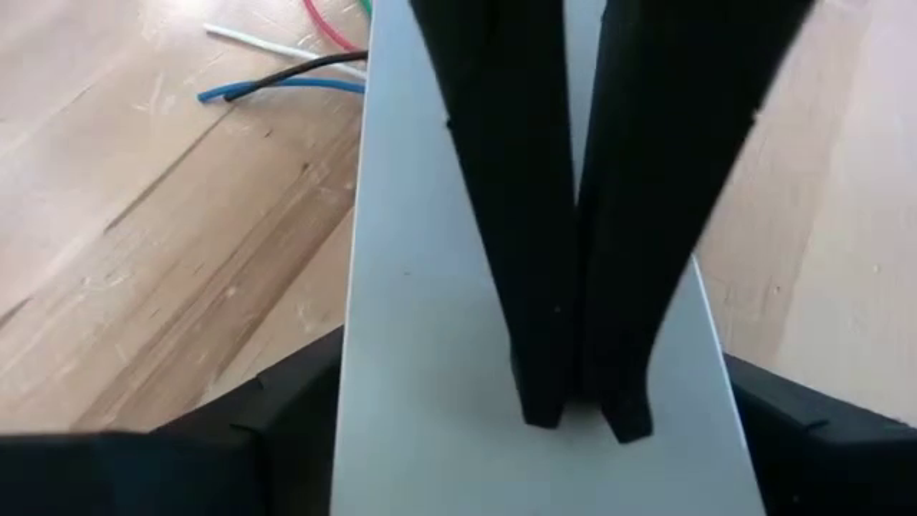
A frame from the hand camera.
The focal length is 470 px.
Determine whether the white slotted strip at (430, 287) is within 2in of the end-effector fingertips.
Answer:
yes
